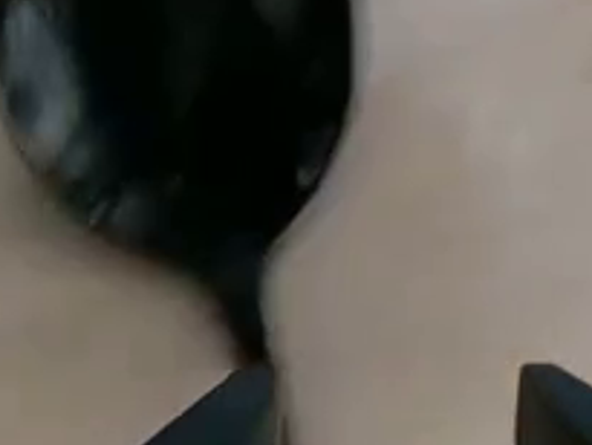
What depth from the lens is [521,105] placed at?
0.120 metres

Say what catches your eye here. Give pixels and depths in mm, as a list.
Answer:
- blue-handled spoon [160,27]: 89 mm

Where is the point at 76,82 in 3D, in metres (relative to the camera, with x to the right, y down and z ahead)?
(-0.021, -0.013, 0.090)

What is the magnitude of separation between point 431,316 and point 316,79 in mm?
42

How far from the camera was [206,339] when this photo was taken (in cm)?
11.8

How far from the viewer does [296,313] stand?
0.119m

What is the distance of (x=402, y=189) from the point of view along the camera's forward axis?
0.119m

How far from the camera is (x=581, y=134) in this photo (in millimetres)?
122

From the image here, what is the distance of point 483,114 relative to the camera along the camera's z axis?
0.119 metres

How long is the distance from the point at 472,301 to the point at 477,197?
0.046 ft

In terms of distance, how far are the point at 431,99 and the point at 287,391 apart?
42 mm

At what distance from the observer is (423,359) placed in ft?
0.408

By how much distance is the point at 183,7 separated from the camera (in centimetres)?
8.9

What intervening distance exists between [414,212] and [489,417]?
0.104 feet

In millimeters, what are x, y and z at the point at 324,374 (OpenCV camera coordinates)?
(4, 20, 122)
